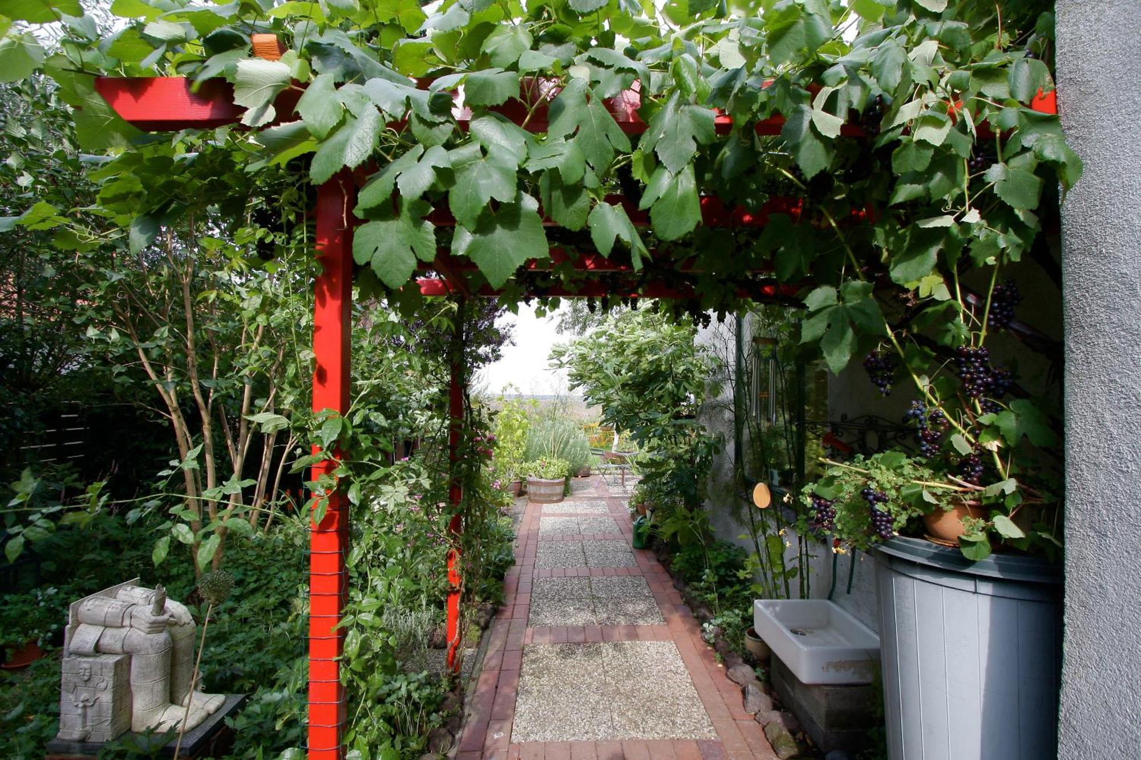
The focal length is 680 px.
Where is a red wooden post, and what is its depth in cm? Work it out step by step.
Pixel: (454, 499)
Edge pixels: (454, 670), (461, 300)
Size in pixels = √((461 - 454)² + (670 - 300)²) = 370 px
Physical size ≈ 225.0 cm
Depth = focal length × physical size / size in pixels = 680 × 225.0 / 370 = 413.5 cm
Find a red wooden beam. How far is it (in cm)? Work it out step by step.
Pixel: (218, 104)
Edge pixels: (94, 84), (1053, 111)
Size in pixels = √((1053 - 94)² + (111 - 84)²) = 959 px
Physical size ≈ 260.7 cm
Depth = focal length × physical size / size in pixels = 680 × 260.7 / 959 = 184.9 cm
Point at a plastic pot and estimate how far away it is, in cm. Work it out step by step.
Pixel: (968, 654)
Edge pixels: (939, 547), (996, 759)
Size in pixels = √((996 - 939)² + (759 - 547)²) = 220 px
Physical size ≈ 63.9 cm
Depth = focal length × physical size / size in pixels = 680 × 63.9 / 220 = 197.5 cm
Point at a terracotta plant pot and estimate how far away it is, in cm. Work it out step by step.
Pixel: (950, 523)
Edge pixels: (926, 535), (980, 507)
Size in pixels = √((980 - 926)² + (535 - 507)²) = 61 px
Physical size ≈ 18.2 cm
Depth = focal length × physical size / size in pixels = 680 × 18.2 / 61 = 202.9 cm
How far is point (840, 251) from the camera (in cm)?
223.0
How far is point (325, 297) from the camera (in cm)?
204.6
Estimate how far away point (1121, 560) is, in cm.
165.9
